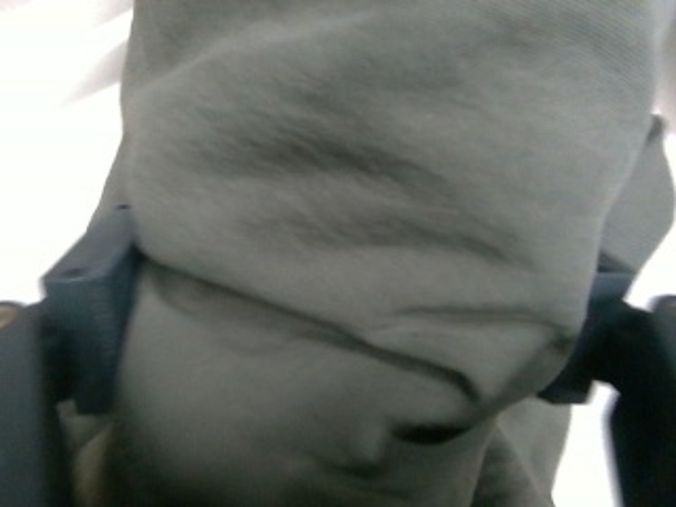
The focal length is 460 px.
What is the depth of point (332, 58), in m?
0.068
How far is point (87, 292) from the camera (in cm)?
7.7
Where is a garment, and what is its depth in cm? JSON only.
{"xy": [381, 148], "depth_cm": 7.0}
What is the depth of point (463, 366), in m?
0.070
